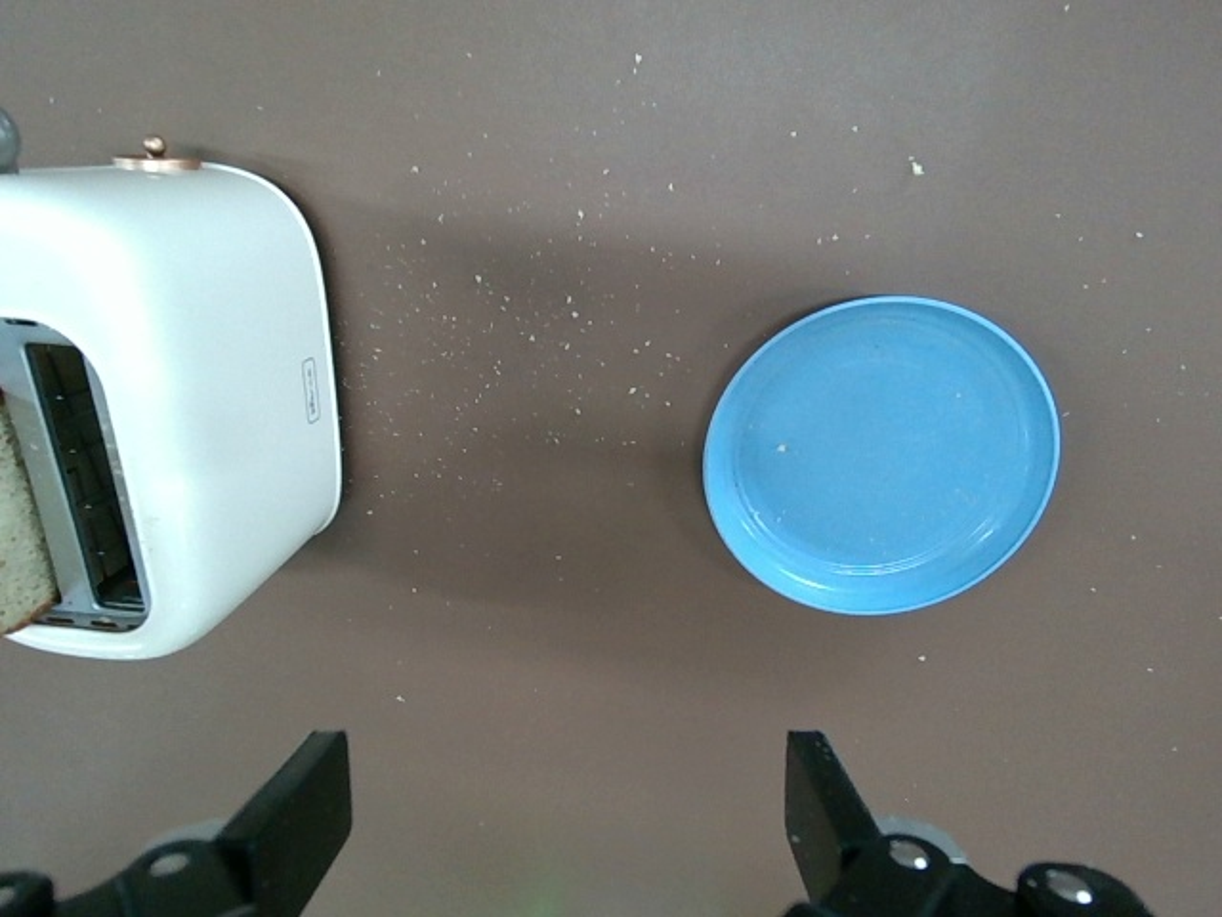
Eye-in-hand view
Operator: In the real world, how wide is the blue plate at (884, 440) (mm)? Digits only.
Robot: 197
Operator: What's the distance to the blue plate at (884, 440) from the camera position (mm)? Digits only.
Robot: 435
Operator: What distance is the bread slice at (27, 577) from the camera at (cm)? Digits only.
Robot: 33.4
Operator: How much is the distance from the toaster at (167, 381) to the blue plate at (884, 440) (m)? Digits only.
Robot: 0.369
